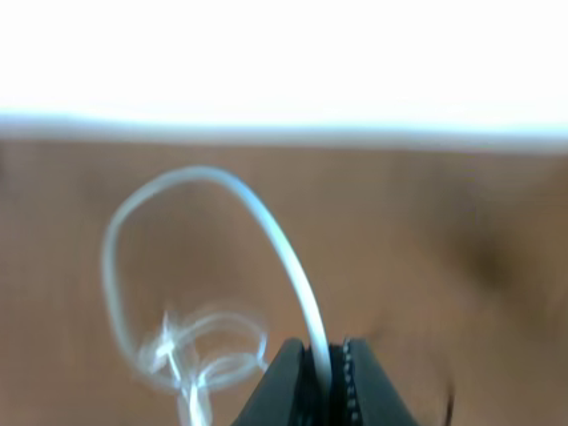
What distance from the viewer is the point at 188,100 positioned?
58.4 centimetres

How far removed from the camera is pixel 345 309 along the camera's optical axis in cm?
53.6

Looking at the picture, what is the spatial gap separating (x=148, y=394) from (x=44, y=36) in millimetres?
380

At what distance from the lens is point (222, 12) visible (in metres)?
0.487

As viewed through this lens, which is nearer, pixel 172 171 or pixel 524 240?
pixel 172 171

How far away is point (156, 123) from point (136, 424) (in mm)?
372

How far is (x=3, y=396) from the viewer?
0.401 m

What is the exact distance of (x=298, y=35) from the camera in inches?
20.97

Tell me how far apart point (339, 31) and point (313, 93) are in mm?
104

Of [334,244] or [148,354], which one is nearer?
[148,354]

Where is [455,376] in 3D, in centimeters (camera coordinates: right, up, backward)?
(21.6, -20.5, -52.5)

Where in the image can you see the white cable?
(201, 175)

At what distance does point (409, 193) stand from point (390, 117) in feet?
0.434

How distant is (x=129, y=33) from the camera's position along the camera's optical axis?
0.487 m

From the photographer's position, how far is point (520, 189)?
0.768m

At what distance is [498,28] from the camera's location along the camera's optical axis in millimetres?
595

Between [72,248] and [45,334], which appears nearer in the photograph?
[45,334]

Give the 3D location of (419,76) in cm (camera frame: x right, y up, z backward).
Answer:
(20.7, 20.8, -63.9)
